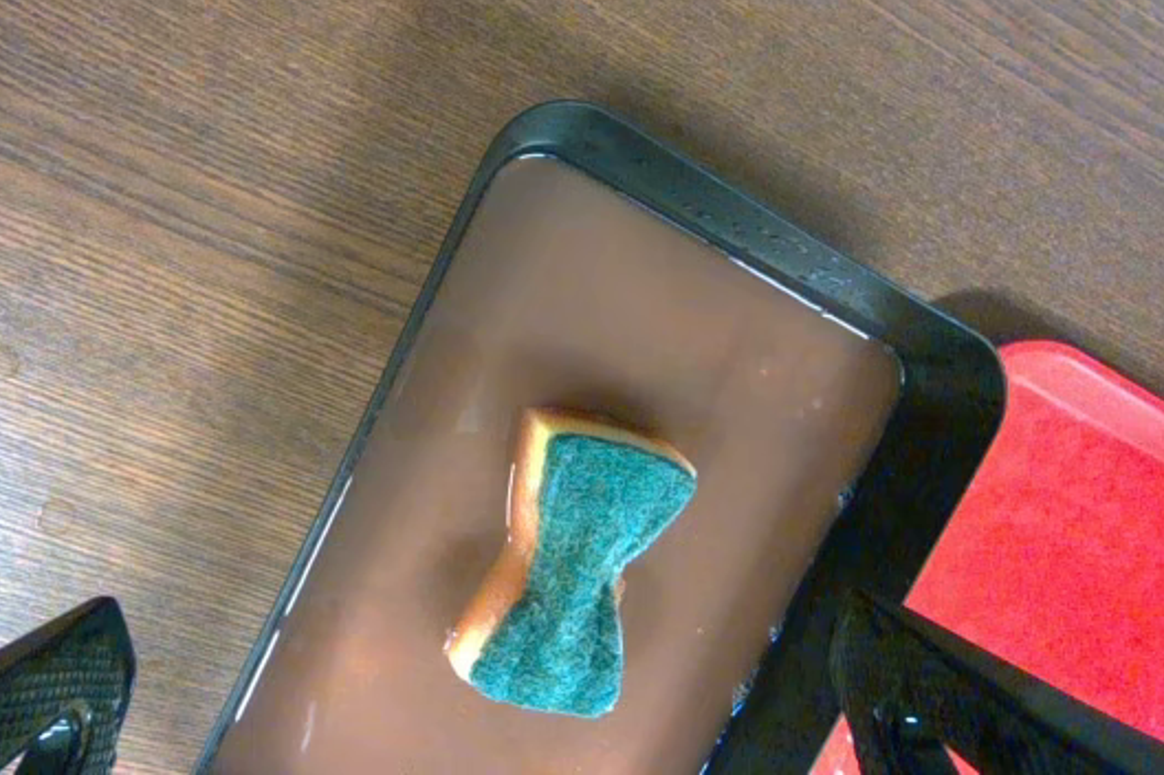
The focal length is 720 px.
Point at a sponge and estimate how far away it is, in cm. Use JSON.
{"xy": [601, 478], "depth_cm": 22.1}
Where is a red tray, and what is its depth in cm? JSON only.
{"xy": [1055, 575], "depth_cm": 29.1}
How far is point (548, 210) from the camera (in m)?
0.231
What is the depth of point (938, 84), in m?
0.254
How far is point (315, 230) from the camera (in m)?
0.223
